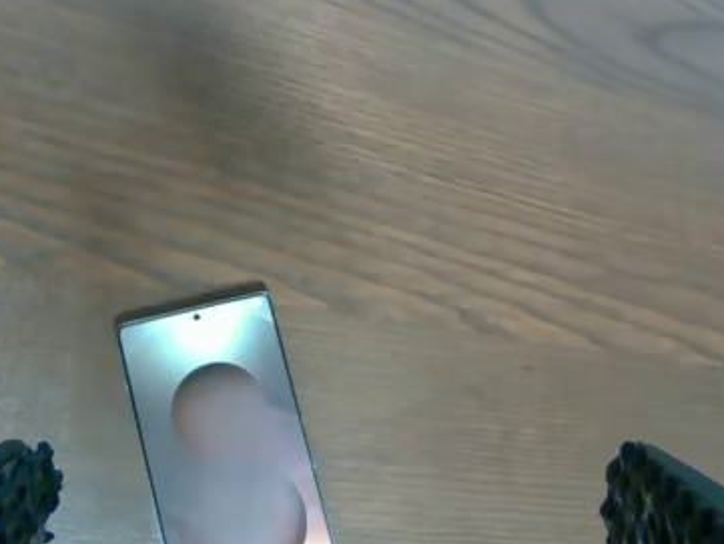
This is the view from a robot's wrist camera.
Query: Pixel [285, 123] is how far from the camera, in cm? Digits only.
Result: 36.6
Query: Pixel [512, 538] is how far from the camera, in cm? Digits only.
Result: 36.6
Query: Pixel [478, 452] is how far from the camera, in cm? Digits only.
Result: 36.9
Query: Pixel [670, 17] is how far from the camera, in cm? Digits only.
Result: 52.2
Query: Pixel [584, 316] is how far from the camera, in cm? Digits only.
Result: 42.0
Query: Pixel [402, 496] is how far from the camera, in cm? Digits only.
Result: 34.6
